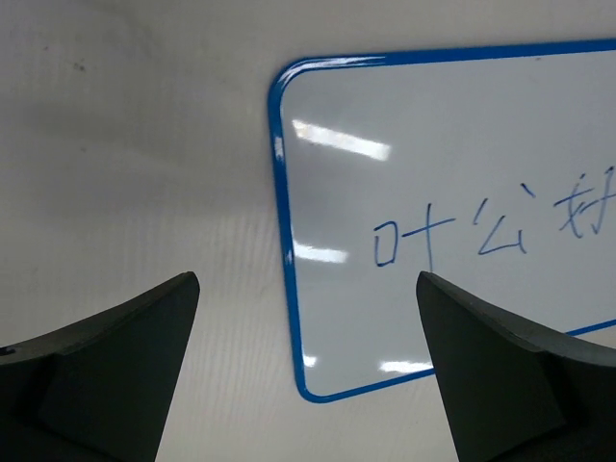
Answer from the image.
how far do the fingers have to go forward to get to the whiteboard seen at [458, 164]
3.3 inches.
How far to the side of the end effector does the whiteboard seen at [458, 164] lie?
Right: 3.3 inches.
